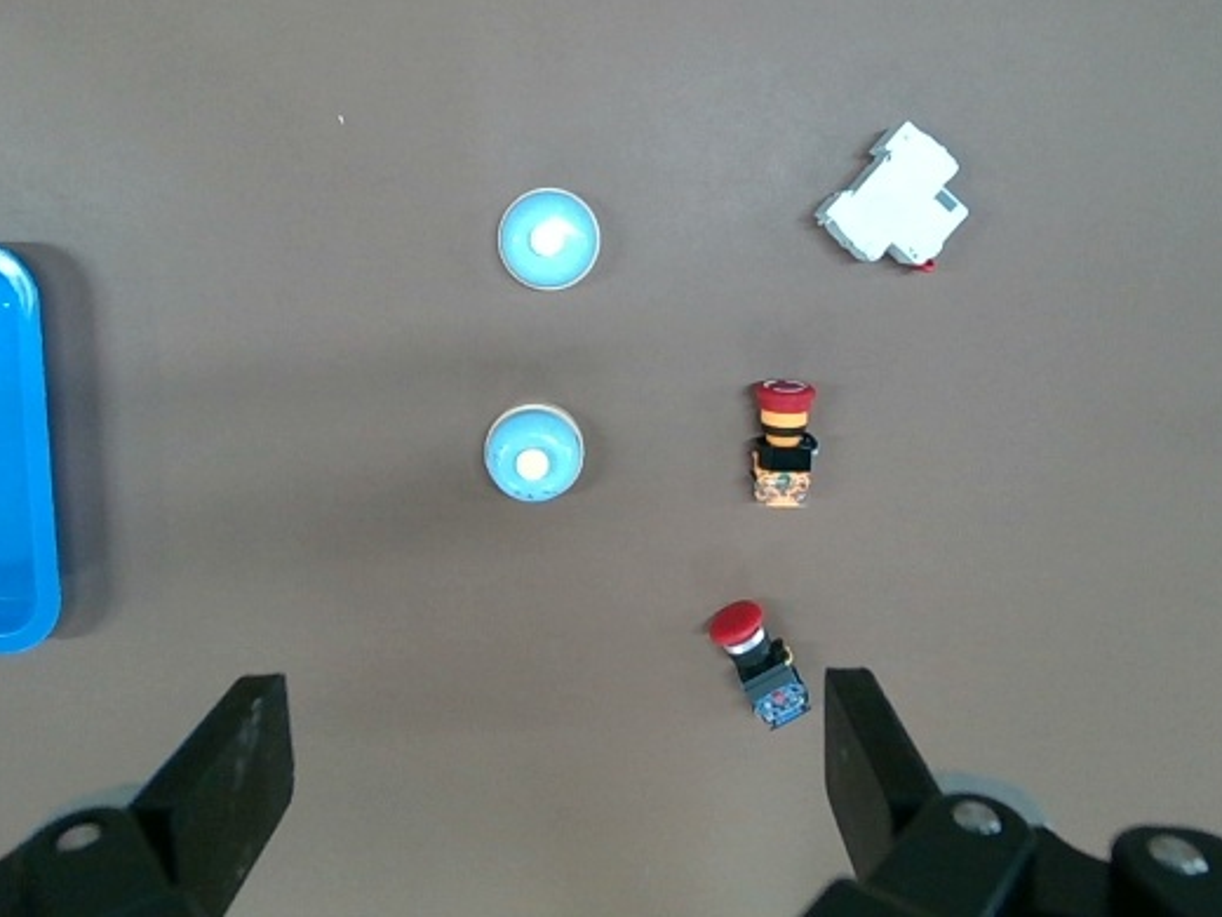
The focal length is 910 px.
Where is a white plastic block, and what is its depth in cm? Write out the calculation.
Position in the image: (901, 212)
Endpoints: (856, 255), (948, 152)
Size in the image = √((948 − 856)² + (255 − 152)²) = 138 px
Real size ≈ 8.2 cm
Distance from the camera = focal length × real size ÷ size in the image = 910 × 8.2 ÷ 138 = 54.1 cm
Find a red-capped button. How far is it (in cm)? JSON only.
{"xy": [739, 621], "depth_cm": 59.5}
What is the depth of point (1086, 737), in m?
0.627
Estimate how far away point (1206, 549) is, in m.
0.610
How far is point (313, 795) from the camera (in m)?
0.629
